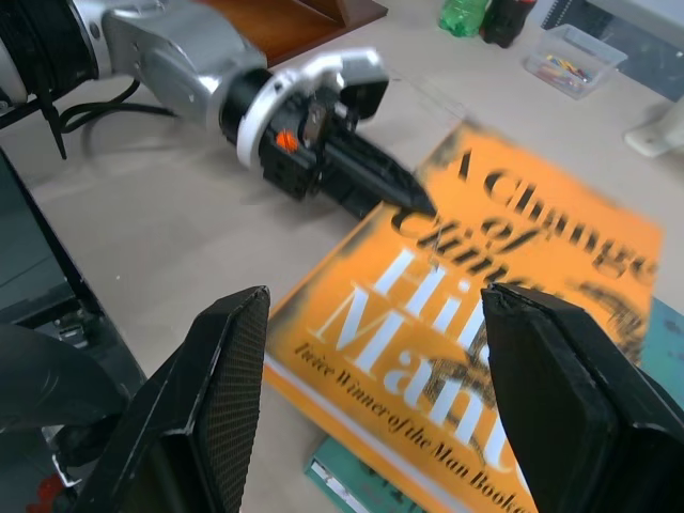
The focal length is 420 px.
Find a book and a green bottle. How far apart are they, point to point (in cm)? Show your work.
Book: at (376, 346), depth ≈ 19.7 cm
Green bottle: at (462, 16), depth ≈ 56.0 cm
Gap across the image ≈ 39.5 cm
Depth gap = 56.0 − 19.7 = 36.3 cm
Total distance = √(gap across the image² + depth gap²) = √(39.5² + 36.3²) = 53.6 cm
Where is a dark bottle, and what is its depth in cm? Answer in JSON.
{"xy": [507, 15], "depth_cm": 55.5}
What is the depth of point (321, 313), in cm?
20.2
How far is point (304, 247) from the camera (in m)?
0.30
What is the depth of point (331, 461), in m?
0.19
